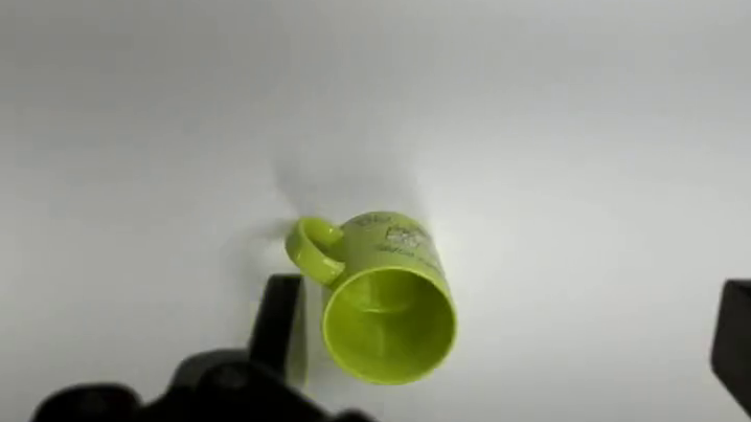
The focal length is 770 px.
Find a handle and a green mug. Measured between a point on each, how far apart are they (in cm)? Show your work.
Handle: pixel (313, 234), depth ~ 52.8 cm
Green mug: pixel (369, 258), depth ~ 48.4 cm
Gap in the image plane ~ 4.1 cm
Depth gap = 52.8 - 48.4 = 4.4 cm
Straight-line distance = sqrt(gap in the image plane**2 + depth gap**2) = sqrt(4.1**2 + 4.4**2) = 6.0 cm
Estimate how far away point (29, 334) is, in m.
0.574
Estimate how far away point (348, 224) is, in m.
0.545
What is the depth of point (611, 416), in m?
0.630
